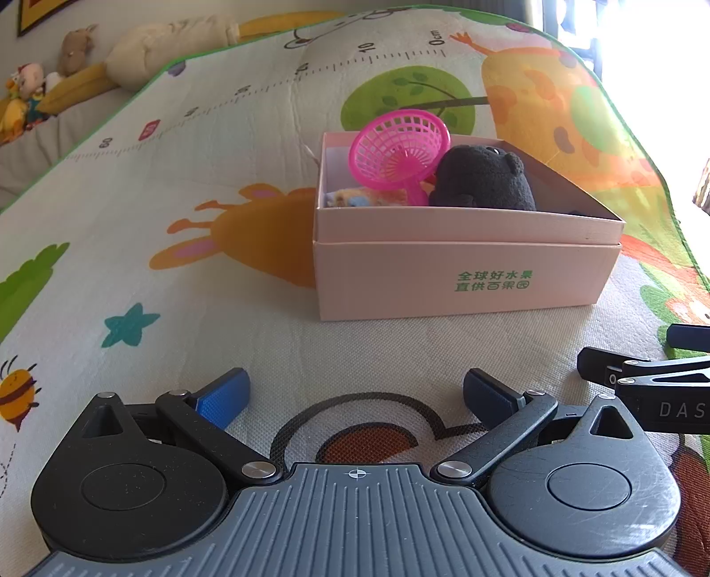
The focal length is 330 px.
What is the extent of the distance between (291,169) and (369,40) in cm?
25.2

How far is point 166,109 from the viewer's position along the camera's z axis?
48.7 centimetres

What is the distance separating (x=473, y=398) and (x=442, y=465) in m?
0.07

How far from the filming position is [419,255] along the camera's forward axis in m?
0.17

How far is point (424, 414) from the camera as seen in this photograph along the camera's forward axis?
14.4 centimetres

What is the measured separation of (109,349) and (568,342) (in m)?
0.29

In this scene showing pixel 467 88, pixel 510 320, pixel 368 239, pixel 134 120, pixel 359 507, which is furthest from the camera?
pixel 134 120

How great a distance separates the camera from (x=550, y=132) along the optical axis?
34.5 cm

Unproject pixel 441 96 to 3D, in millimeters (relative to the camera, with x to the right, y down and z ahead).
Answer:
(106, -244, 350)

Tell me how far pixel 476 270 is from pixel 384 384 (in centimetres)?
7.9

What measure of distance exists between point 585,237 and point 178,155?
0.49 m

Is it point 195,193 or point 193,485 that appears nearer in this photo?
point 193,485

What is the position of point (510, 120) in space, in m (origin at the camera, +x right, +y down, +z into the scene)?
(0.194, -0.216, 0.344)

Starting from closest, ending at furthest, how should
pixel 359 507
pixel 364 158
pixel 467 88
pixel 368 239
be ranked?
pixel 359 507 < pixel 368 239 < pixel 364 158 < pixel 467 88

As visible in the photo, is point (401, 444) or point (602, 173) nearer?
point (401, 444)

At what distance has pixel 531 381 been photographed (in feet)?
0.51

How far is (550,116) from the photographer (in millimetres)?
343

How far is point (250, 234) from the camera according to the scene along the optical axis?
0.28 meters

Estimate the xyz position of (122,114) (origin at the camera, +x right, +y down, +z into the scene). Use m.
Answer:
(-0.484, -0.369, 0.485)

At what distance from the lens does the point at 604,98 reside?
0.35m

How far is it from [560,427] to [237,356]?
155 millimetres

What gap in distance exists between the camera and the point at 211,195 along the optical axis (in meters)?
0.35

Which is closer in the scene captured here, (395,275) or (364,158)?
(395,275)
